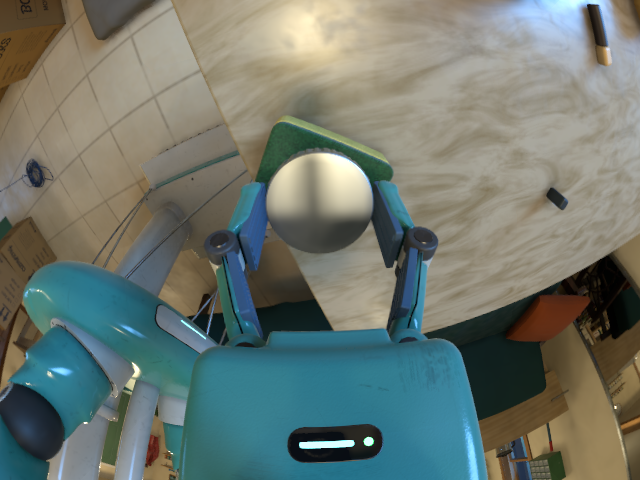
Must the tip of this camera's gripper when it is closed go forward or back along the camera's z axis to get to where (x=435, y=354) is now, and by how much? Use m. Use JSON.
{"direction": "back", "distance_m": 0.084}

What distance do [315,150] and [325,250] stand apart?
59 millimetres

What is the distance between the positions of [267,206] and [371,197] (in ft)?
0.189

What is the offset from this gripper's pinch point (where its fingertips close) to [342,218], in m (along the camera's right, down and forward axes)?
(0.013, 0.004, 0.005)

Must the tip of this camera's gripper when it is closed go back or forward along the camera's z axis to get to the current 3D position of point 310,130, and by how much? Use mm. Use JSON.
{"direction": "forward", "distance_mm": 26}

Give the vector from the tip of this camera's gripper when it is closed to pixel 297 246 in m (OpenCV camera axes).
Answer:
(-0.013, 0.020, 0.013)

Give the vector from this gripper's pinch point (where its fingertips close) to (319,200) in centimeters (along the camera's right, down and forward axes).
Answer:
(0.0, -0.5, 0.0)

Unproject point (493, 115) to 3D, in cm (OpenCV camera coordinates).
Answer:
(15.7, -11.3, 17.0)

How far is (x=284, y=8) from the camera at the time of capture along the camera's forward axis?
12.2 cm

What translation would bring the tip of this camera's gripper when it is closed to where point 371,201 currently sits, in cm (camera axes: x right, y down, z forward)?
(2.8, -0.5, 0.0)

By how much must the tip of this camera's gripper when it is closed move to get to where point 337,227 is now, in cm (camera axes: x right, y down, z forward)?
(1.0, 0.9, 0.7)

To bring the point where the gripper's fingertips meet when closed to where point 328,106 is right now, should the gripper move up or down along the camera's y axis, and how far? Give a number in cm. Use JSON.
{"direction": "up", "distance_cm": 8.6}

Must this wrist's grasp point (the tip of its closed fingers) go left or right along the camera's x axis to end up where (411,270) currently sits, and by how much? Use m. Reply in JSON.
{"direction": "right", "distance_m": 0.034}

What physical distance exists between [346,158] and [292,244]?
0.058 metres

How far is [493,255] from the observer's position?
0.282 metres

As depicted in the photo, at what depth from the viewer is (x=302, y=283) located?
1414 mm

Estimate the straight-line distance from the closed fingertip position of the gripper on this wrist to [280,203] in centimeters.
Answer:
2.2

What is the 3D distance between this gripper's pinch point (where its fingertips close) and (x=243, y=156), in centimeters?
10.5

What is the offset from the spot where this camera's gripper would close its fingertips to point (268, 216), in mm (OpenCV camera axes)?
(-29, 3, 4)

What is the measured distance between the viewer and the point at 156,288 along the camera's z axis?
631 millimetres
